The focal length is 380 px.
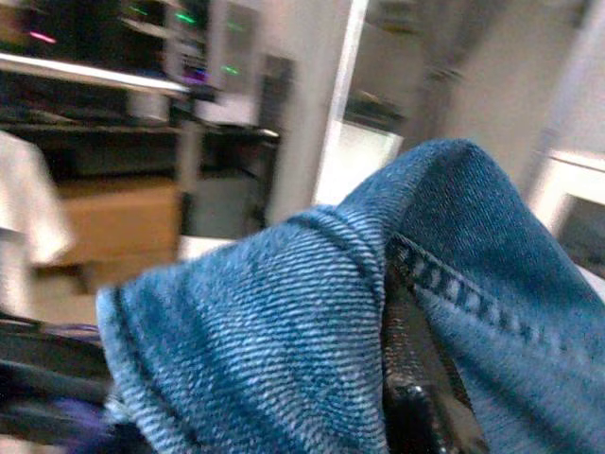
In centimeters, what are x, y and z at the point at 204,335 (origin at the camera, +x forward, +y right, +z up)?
(6.3, -1.6, -1.9)

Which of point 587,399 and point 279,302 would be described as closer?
point 279,302

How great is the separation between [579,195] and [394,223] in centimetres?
94.0

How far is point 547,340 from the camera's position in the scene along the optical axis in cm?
10.4

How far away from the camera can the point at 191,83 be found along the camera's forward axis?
0.663m

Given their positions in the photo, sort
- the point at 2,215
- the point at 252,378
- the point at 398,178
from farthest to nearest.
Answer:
the point at 2,215 → the point at 398,178 → the point at 252,378

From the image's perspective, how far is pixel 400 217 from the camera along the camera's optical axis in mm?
82

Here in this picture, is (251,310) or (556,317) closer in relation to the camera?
(251,310)

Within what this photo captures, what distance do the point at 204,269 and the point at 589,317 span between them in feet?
0.362

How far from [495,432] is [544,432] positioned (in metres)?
0.015

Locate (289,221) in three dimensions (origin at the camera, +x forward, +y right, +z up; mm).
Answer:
(71, -2, 0)

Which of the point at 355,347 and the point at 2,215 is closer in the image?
the point at 355,347

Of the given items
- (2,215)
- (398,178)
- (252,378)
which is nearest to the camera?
(252,378)

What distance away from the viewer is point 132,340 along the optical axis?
0.218 ft

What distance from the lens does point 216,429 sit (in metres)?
0.059

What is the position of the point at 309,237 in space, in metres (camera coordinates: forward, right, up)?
(0.065, 0.001, -0.002)

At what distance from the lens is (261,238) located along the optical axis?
0.229 ft

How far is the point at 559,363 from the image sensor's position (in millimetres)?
101

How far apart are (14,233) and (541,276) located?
83.7 centimetres

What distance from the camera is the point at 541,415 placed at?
0.095 meters

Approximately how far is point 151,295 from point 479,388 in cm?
8.1

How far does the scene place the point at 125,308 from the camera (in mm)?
69

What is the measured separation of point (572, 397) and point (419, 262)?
0.171ft
